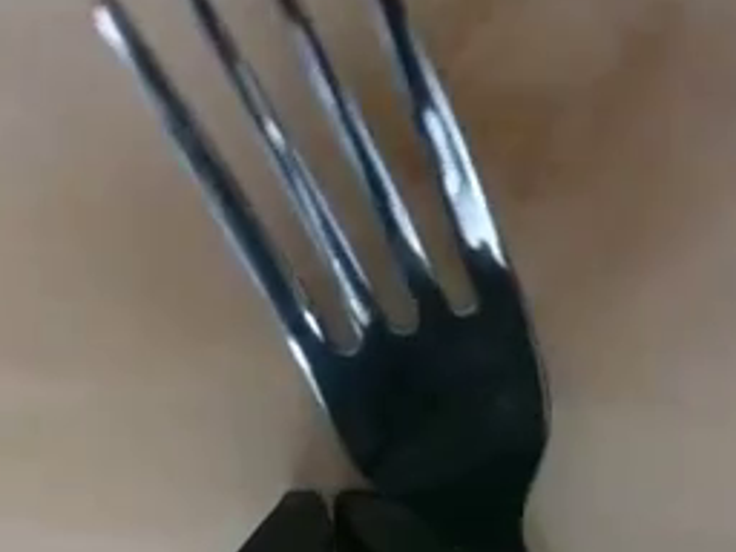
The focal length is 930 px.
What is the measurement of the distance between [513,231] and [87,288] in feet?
0.15

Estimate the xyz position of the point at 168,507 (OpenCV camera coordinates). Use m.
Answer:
(-0.024, 0.028, 0.109)

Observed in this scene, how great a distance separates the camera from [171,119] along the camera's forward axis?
0.309ft

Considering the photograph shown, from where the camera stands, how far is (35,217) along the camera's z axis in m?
0.10

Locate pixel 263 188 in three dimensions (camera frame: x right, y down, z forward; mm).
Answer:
(-11, -9, 96)

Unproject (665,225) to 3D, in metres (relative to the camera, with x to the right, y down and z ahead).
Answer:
(0.029, -0.005, 0.100)

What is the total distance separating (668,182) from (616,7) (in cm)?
1.8

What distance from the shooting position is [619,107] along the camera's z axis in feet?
0.32

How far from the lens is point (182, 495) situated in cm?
10.8

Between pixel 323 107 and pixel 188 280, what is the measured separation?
0.076ft

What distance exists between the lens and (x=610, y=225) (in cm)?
9.9

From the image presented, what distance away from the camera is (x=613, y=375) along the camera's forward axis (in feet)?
0.34

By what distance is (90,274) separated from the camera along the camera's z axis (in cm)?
10.1

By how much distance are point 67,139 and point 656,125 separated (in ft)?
0.19

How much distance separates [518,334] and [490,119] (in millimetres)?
22

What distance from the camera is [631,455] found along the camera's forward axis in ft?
0.35

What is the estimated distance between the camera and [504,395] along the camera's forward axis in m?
0.10
